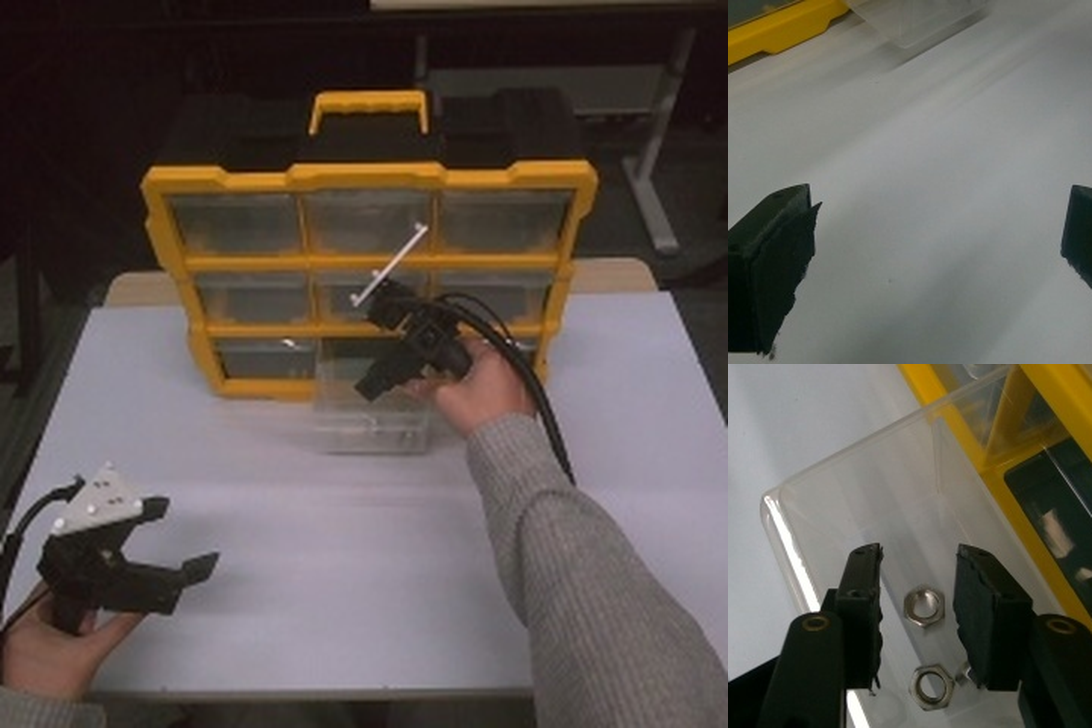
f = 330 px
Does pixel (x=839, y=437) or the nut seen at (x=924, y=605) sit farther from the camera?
pixel (x=839, y=437)
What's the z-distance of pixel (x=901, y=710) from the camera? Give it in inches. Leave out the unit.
7.6
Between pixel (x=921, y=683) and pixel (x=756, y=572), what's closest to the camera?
pixel (x=921, y=683)
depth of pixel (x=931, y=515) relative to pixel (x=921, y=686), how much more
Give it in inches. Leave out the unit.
1.4
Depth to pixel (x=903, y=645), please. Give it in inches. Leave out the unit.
8.0
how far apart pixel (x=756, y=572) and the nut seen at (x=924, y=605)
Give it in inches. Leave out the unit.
4.6
